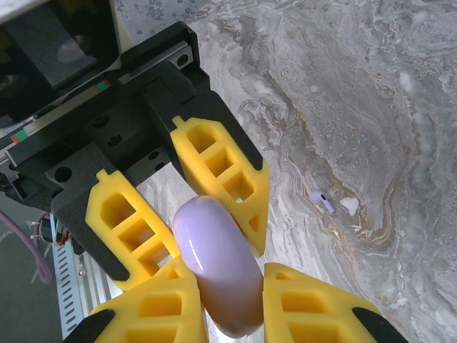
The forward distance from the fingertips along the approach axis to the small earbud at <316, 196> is 0.216m.
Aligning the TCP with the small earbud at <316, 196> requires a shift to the right.
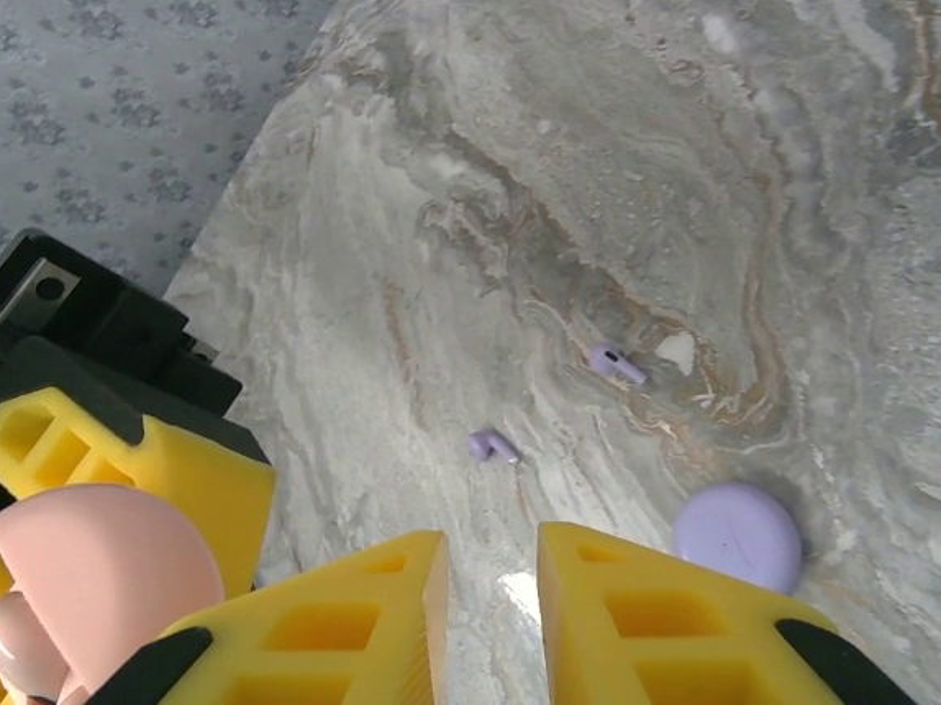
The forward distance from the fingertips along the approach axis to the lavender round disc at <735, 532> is 0.117m.
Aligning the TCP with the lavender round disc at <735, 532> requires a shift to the right.
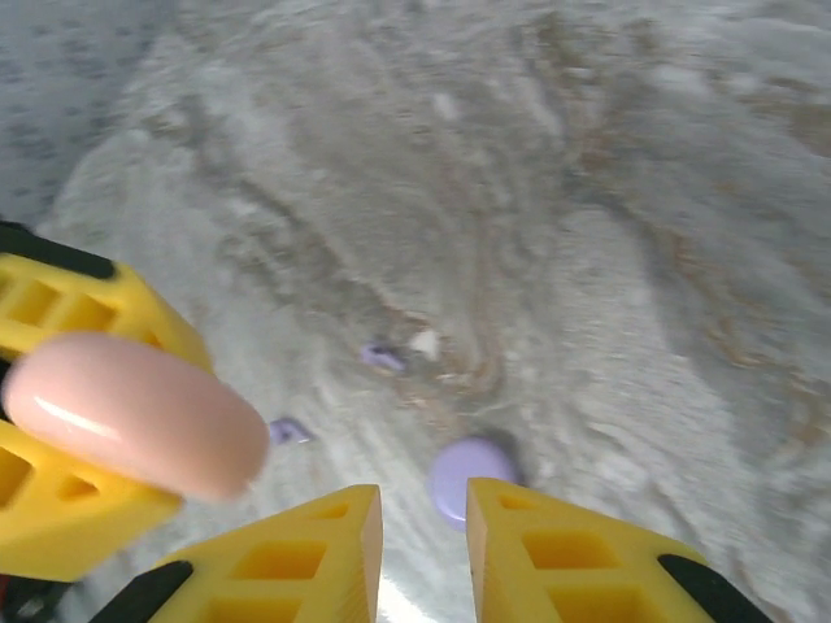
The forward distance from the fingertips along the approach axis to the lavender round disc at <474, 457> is 0.139m.
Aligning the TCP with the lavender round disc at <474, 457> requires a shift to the right.
